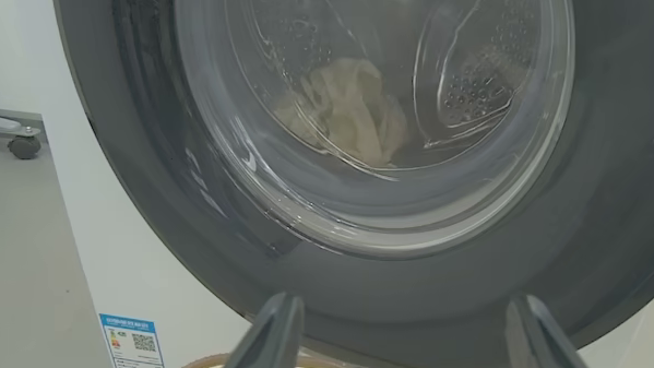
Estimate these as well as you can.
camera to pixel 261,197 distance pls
The camera is 18.8 in from pixel 261,197.
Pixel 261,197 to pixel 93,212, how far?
Somewhere around 7.2 in.
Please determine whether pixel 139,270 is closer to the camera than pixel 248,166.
No
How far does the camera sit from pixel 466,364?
About 14.6 in from the camera.
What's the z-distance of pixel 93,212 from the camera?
21.6 in.
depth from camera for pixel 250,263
Somewhere near 18.6 in.
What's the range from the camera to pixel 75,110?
19.6 in, roughly.
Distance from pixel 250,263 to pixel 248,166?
3.3 in or so.
